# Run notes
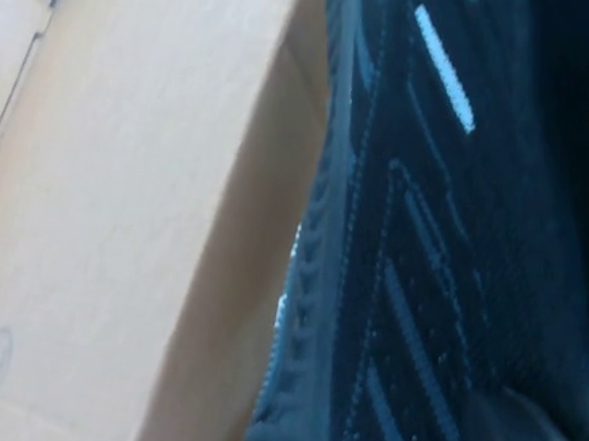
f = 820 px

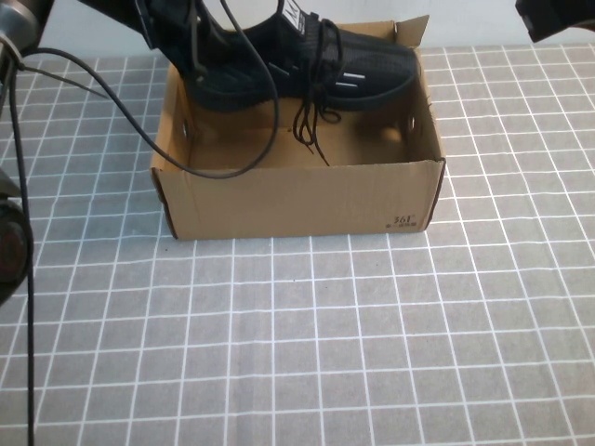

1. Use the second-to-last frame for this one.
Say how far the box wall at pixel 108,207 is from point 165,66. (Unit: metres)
0.052 meters
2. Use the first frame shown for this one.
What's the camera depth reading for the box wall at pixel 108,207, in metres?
0.265 meters
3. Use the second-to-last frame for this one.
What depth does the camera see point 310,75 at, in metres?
0.255 meters
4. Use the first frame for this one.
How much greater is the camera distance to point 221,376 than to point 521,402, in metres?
0.138 meters
